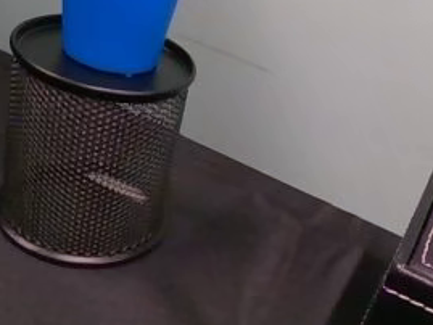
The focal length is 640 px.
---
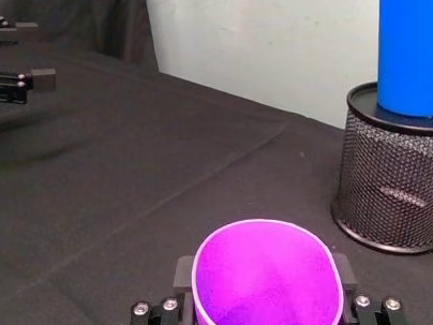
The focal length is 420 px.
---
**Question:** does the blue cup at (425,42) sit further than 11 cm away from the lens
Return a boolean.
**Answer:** True

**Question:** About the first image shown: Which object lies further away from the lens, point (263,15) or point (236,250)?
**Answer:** point (263,15)

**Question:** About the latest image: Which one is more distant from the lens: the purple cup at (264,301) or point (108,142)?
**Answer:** point (108,142)

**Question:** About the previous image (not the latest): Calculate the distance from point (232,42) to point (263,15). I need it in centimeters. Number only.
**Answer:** 5.2

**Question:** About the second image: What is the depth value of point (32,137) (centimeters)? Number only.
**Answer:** 46.4

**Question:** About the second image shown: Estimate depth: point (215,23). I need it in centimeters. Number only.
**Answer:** 93.2

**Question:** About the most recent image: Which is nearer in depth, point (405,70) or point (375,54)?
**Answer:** point (405,70)

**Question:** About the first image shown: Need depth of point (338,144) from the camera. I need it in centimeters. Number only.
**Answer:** 74.5

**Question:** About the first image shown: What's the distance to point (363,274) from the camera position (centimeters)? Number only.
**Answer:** 37.0

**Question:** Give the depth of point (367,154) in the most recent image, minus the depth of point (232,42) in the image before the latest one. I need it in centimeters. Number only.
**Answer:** -47.7

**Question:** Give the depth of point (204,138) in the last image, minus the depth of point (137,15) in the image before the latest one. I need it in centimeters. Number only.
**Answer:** 17.6

